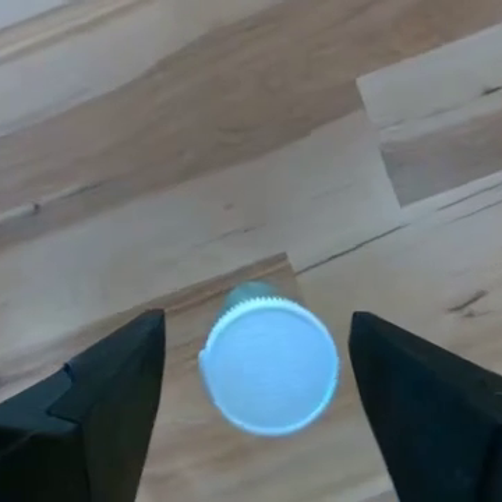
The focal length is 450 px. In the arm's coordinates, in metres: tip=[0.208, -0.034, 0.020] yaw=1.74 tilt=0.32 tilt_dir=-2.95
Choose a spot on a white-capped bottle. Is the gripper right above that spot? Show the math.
White-capped bottle: at (267, 364)
Spot straight below the gripper: (266, 334)
Error right in the image ≈ -0.001 m
Error up in the image ≈ -0.002 m
Image right, in the arm's axes = (cos(yaw), sin(yaw)) = (cos(1.74), sin(1.74)) = (-0.168, 0.986)
Image up, in the arm's axes = (-sin(yaw), cos(yaw)) = (-0.986, -0.168)
Move = error right · image right + error up · image up = -0.001 · (-0.168, 0.986) + (-0.002) · (-0.986, -0.168) = (0.002, -0.001) m
Target = tip + move = (0.208, -0.034) + (0.002, -0.001) = (0.210, -0.035) m
Distance to move = √(0.002² + (-0.001)²) = 0.002 m
Lined up (within 0.02 m)? 0.002 < 0.02, so yes
